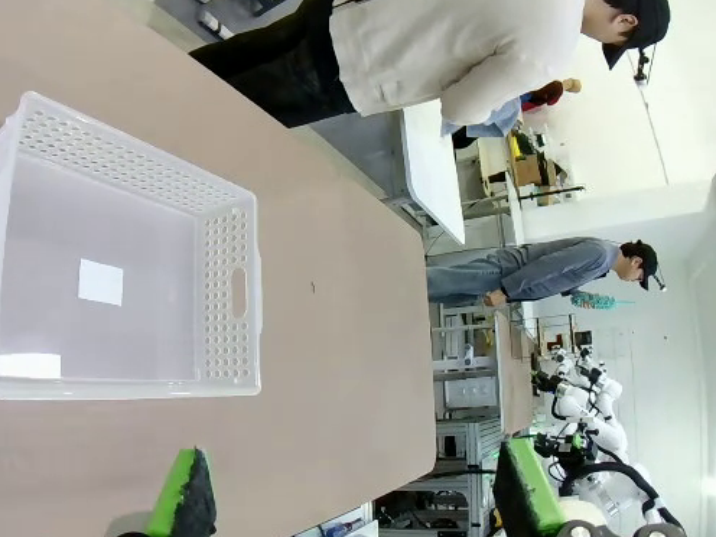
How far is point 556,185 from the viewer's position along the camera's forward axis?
4.37 metres

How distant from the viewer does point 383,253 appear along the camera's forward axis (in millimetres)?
1041

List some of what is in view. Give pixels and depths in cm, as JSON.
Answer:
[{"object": "small square white sticker", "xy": [100, 280], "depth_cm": 43.2}]

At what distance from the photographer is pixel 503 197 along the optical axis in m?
4.50

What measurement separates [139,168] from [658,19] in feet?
3.57

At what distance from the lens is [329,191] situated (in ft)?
2.85

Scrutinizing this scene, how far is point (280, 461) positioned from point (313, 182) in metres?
0.43

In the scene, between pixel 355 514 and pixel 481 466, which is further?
pixel 481 466

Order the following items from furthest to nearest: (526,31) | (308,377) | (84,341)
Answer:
1. (526,31)
2. (308,377)
3. (84,341)

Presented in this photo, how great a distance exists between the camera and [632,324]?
4.38m

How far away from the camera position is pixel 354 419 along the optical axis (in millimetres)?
828

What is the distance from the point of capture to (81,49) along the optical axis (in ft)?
1.42

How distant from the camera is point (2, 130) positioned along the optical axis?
0.32 m

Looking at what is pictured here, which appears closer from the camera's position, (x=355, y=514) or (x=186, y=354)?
(x=186, y=354)

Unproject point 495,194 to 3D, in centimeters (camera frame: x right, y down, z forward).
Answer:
(123.2, -66.9, 454.2)

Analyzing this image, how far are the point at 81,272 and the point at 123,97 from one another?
0.632ft

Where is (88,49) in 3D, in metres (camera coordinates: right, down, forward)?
(-0.264, -0.221, 0.441)

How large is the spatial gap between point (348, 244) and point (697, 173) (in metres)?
4.21
